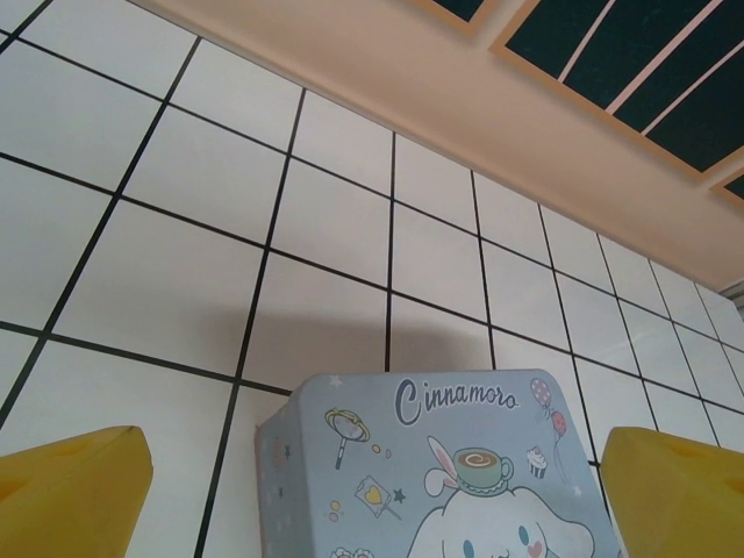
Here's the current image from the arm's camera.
**Should you shift left or right to be lined up with the pale blue cartoon tin at (448, 464)?**
right

**how far is the pale blue cartoon tin at (448, 464) in front of gripper along the direction its pointing**
8.7 centimetres

